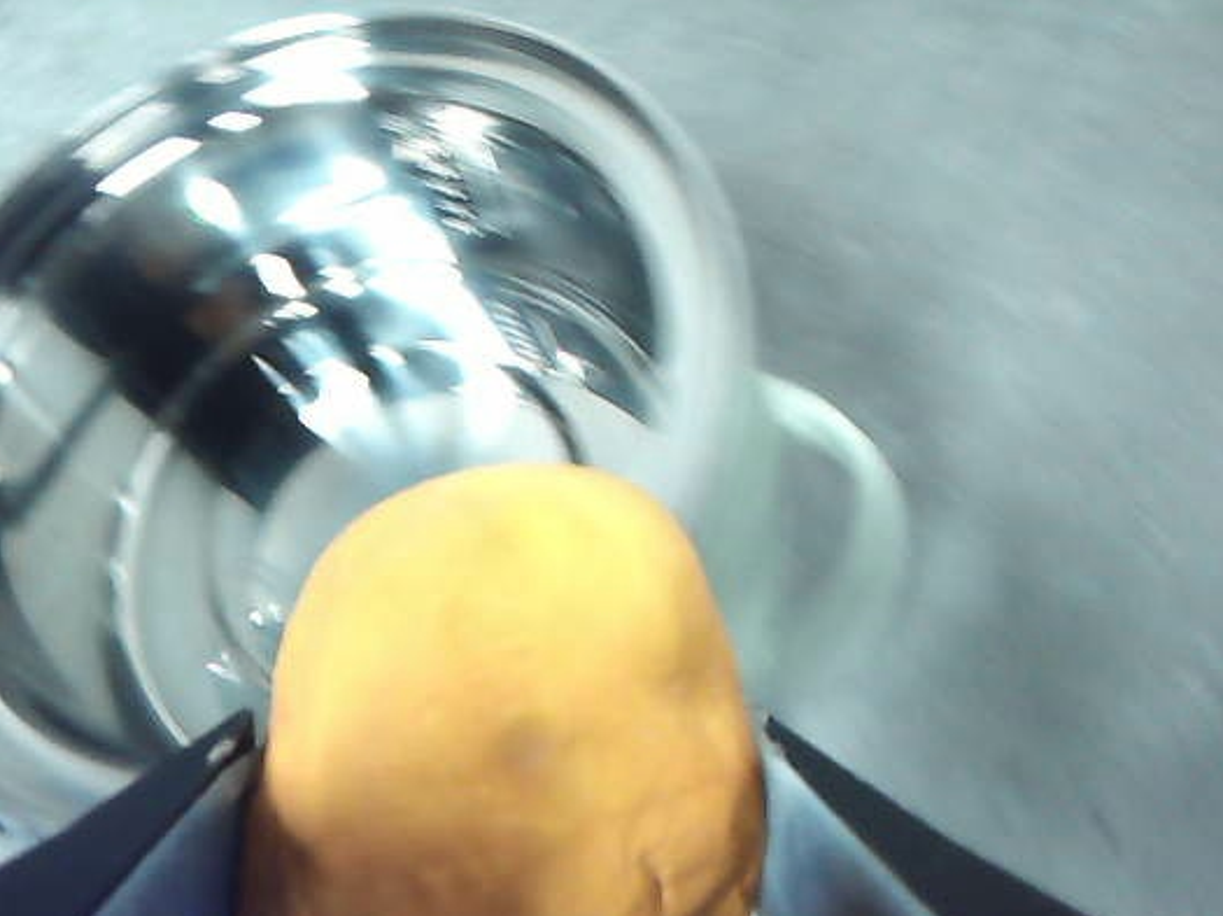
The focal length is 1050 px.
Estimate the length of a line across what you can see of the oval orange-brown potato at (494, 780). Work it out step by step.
Real size ≈ 5.1 cm
Edges: (262, 780), (760, 780)
Apparent size = 760 - 262 = 498 px
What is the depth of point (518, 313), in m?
0.352
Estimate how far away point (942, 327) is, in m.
0.370
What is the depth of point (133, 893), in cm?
7.9
